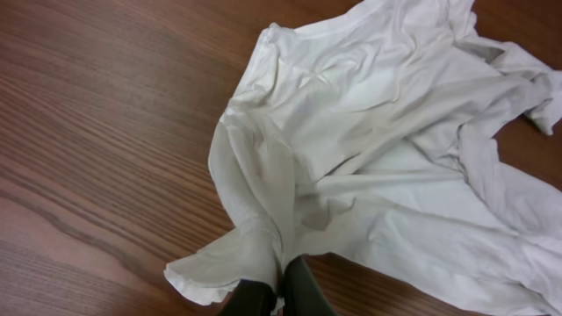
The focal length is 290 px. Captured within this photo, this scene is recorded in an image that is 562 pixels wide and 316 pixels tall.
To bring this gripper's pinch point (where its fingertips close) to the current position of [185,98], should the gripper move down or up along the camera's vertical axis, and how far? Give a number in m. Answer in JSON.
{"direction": "up", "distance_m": 0.101}

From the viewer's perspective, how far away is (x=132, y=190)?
1.007ft

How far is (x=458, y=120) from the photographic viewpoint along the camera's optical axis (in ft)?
1.17

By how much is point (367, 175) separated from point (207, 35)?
24.8 cm

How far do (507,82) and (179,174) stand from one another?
0.41 metres

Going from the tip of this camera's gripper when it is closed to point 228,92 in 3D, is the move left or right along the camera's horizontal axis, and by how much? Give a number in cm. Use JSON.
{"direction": "left", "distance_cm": 6.0}

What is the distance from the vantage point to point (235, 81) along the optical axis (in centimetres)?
33.1

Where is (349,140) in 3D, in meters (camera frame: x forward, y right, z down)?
(0.341, 0.080, -0.022)

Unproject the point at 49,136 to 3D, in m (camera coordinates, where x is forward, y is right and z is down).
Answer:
(0.299, -0.246, -0.023)

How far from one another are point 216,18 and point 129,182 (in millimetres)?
210

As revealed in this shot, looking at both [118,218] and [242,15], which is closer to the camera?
[118,218]

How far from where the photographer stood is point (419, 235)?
34.5 cm

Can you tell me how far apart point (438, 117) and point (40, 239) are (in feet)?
1.52

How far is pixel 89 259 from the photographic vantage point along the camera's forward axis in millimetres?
297

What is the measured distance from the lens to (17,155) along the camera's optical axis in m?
0.29

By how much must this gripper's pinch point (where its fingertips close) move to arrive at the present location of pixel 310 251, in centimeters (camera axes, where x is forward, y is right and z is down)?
(22.8, 3.3, 7.2)

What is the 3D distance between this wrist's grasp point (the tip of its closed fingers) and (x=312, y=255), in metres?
0.25

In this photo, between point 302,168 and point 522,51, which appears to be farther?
point 522,51

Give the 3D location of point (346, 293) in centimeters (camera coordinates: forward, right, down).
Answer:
(33.3, 7.6, 15.9)

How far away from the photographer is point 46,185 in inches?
11.63

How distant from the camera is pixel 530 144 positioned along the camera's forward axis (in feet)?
1.25

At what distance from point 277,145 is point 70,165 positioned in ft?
0.73

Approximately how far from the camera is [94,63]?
0.31 m

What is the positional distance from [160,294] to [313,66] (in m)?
0.31
